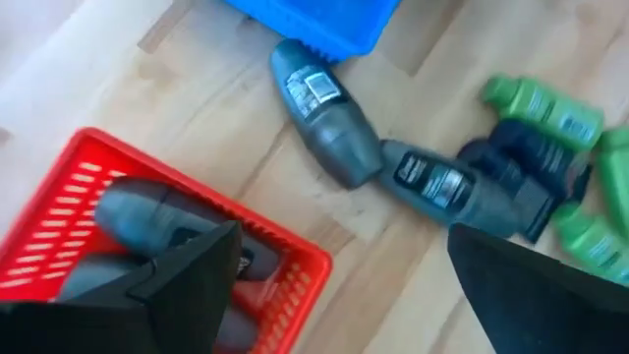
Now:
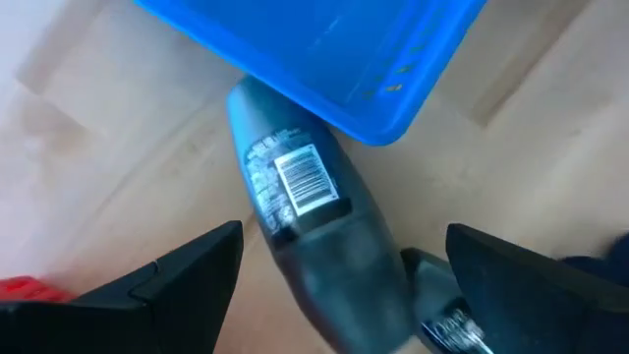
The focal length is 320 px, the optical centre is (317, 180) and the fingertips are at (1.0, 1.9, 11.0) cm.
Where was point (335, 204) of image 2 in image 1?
[338, 97]
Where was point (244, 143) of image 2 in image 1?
[282, 75]
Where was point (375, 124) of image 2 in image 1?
[356, 39]
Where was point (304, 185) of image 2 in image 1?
[322, 89]
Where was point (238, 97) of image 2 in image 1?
[277, 53]
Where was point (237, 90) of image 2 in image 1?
[276, 50]
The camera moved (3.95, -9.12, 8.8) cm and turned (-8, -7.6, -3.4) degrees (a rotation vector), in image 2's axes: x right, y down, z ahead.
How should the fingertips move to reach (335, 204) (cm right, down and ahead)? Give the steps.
Same point in image 1: (338, 97)
Lens distortion: small
Corrected for the turn = (338, 97) rotated by (8, 7.6, 3.4) degrees = (390, 48)
Parallax in y = 48 − 204 = -156 px
Pixels from centre = 48 − 180 = -132 px
Depth = (focal length × move down − pixels from centre × move ahead) ÷ parallax = (320 × (-9.12) − (-132) × 8.8) ÷ (-156) = (-2918.4 − (-1161.6)) ÷ (-156) = -1756.8 ÷ (-156) = 11.3 cm
Right of the camera = (x − centre x) × depth ÷ focal length = (335 − 317) × 11.3 ÷ 320 = 0.6 cm
Down from the camera = (y − centre y) × depth ÷ focal length = (204 − 180) × 11.3 ÷ 320 = 0.8 cm
Offset = (right, down, depth) − fingertips = (0.6, 0.8, 11.3) − (1.0, 1.9, 11.0) = (-0.4, -1.1, 0.3) cm
If I closed now, would that point be between the fingertips? maybe
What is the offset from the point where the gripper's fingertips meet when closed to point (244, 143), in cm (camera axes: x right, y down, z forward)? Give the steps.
Same point in image 1: (282, 75)
Lens distortion: small
Corrected for the turn = (282, 75) rotated by (8, 7.6, 3.4) degrees = (332, 23)
Parallax in y = 23 − 143 = -120 px
Pixels from centre = 23 − 180 = -157 px
Depth = (focal length × move down − pixels from centre × move ahead) ÷ parallax = (320 × (-9.12) − (-157) × 8.8) ÷ (-120) = (-2918.4 − (-1381.6)) ÷ (-120) = -1536.8 ÷ (-120) = 12.8 cm
Right of the camera = (x − centre x) × depth ÷ focal length = (244 − 317) × 12.8 ÷ 320 = -2.9 cm
Down from the camera = (y − centre y) × depth ÷ focal length = (143 − 180) × 12.8 ÷ 320 = -1.5 cm
Offset = (right, down, depth) − fingertips = (-2.9, -1.5, 12.8) − (1.0, 1.9, 11.0) = (-3.9, -3.4, 1.8) cm
If I closed now, would that point be between the fingertips? no
